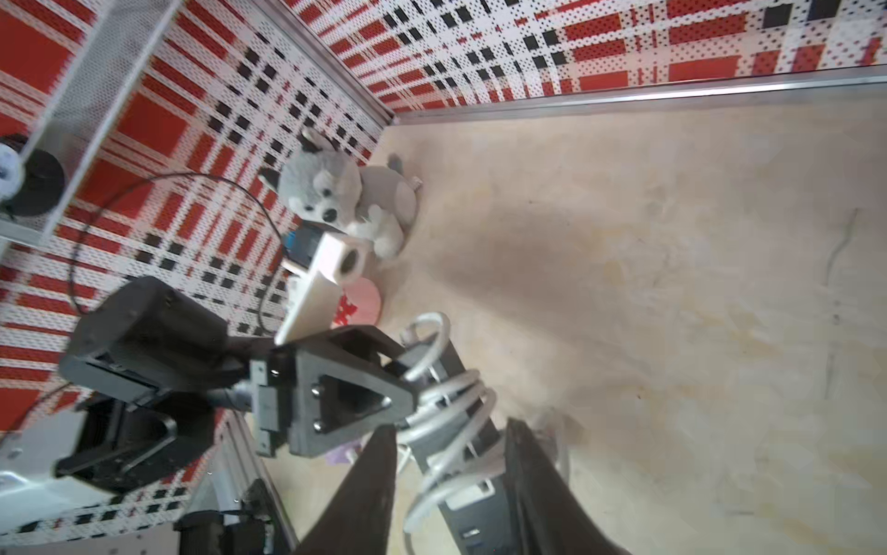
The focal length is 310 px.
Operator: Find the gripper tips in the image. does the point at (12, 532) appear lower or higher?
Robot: Lower
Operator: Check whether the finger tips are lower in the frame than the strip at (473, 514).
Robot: Nope
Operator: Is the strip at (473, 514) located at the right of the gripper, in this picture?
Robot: Yep
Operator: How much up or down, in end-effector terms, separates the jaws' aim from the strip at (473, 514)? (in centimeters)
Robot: 13 centimetres down
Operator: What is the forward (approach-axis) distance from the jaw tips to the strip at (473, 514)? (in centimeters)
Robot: Around 5 centimetres
